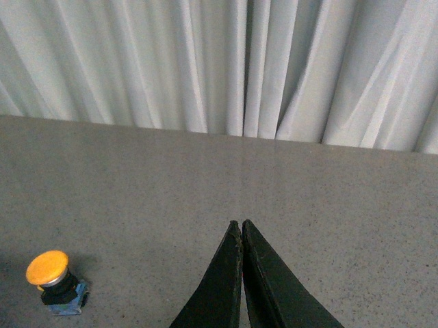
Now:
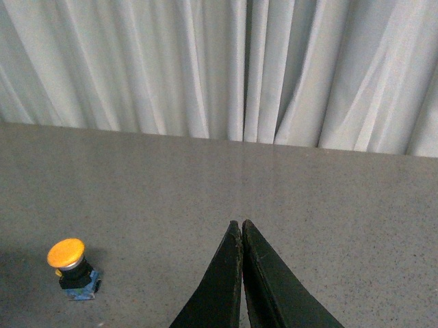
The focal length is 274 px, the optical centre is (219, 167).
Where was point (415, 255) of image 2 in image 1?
[427, 265]
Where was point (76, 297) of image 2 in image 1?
[61, 312]
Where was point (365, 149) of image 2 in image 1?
[371, 146]
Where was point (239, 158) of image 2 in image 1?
[239, 155]
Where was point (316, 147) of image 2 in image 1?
[320, 143]
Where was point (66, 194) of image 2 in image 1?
[54, 194]
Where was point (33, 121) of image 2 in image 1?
[22, 114]
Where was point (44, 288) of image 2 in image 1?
[26, 301]
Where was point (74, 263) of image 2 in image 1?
[57, 279]
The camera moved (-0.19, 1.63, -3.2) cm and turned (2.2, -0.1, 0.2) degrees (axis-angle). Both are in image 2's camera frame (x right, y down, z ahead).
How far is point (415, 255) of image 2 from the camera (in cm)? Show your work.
Same point in image 1: (427, 265)
Lens distortion: small
Without the rotation = (427, 265) rotated by (-2.2, 0.1, -0.2) degrees = (431, 276)
Shift in y = 276 − 255 = 21 px
Pixels from centre = 276 − 167 = 109 px
Depth = (focal length × move down − pixels from centre × move ahead) / shift = (274 × 1.63 − 109 × (-3.2)) / 21 = (446.62 − (-348.8)) / 21 = 795.42 / 21 = 37.9 cm
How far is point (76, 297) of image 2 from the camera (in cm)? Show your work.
Same point in image 1: (61, 312)
Lens distortion: small
Without the rotation = (61, 312) rotated by (-2.2, 0.1, -0.2) degrees = (59, 326)
Shift in y = 326 − 297 = 29 px
Pixels from centre = 326 − 167 = 159 px
Depth = (focal length × move down − pixels from centre × move ahead) / shift = (274 × 1.63 − 159 × (-3.2)) / 29 = (446.62 − (-508.8)) / 29 = 955.42 / 29 = 32.9 cm
